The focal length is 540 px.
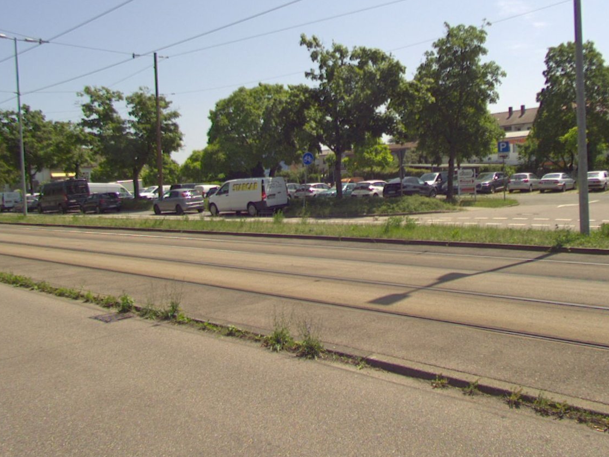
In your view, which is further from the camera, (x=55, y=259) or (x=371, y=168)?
(x=371, y=168)

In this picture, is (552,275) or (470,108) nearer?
(552,275)

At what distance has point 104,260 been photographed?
13054mm

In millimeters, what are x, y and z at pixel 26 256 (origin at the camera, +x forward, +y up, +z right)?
(14969, -726, -7488)

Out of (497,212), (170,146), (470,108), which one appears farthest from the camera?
(170,146)

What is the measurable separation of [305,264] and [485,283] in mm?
3839

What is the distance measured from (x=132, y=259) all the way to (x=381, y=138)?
17.7 metres

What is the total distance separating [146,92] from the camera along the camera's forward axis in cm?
4224

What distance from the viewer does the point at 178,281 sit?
31.3 feet

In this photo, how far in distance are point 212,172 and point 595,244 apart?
56.8 m

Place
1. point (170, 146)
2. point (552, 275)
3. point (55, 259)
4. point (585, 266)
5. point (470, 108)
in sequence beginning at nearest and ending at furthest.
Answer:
point (552, 275) → point (585, 266) → point (55, 259) → point (470, 108) → point (170, 146)

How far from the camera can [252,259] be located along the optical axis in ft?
38.5

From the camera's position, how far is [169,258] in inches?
507

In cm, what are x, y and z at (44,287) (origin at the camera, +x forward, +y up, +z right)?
(920, -94, -430)

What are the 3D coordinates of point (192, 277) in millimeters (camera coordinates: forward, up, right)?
(9816, -848, -1982)

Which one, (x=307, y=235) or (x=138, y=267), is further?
(x=307, y=235)

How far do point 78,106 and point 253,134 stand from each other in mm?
24325

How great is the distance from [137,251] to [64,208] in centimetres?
3117

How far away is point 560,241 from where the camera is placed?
10.5 metres

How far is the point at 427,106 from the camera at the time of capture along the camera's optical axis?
86.9 feet

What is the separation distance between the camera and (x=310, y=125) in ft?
103

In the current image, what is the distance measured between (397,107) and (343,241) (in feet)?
50.0

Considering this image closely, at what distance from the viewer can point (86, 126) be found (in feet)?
136
